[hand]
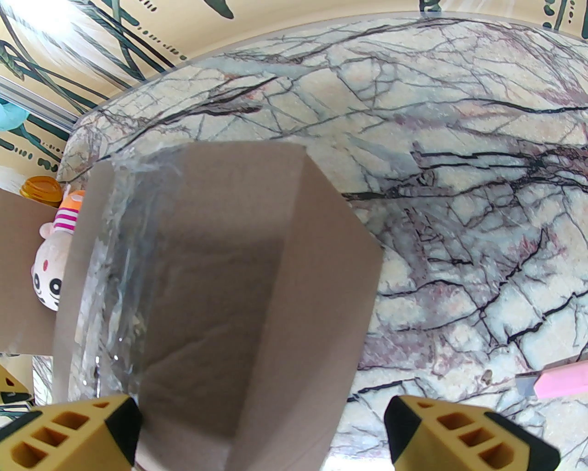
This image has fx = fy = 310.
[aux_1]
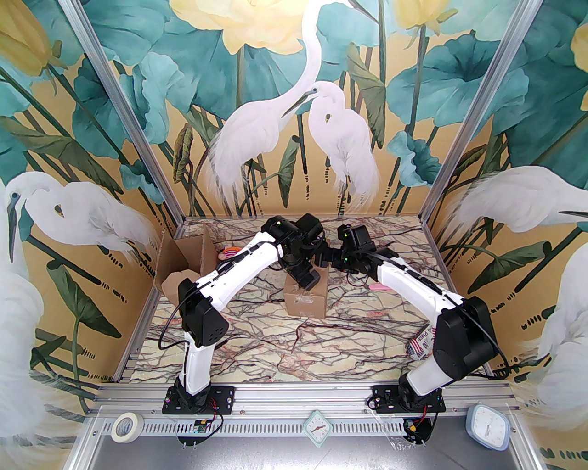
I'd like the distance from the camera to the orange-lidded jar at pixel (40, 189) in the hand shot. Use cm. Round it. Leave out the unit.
45
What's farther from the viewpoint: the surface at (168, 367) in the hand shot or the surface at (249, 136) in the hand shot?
surface at (249, 136) in the hand shot
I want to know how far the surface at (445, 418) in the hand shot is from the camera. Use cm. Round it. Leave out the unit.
6
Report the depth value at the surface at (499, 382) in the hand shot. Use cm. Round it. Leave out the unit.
16
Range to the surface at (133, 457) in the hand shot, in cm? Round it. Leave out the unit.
8
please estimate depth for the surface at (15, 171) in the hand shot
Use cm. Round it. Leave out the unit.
51
